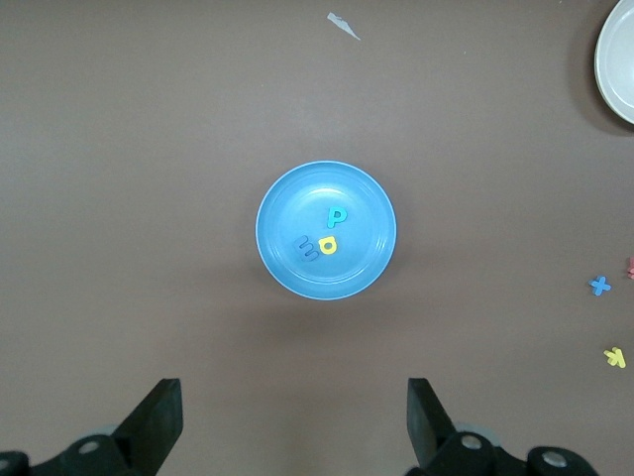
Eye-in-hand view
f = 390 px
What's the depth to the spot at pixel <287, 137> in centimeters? 54.3 cm
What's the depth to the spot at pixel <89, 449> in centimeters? 10.2 cm
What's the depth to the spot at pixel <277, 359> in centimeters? 59.3 cm
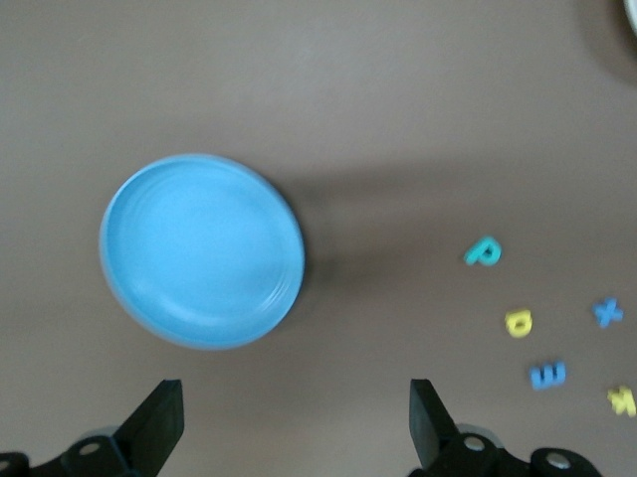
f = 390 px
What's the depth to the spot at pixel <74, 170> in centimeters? 37.6 cm
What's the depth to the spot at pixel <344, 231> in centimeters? 38.8 cm
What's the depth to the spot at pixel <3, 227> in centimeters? 39.5 cm
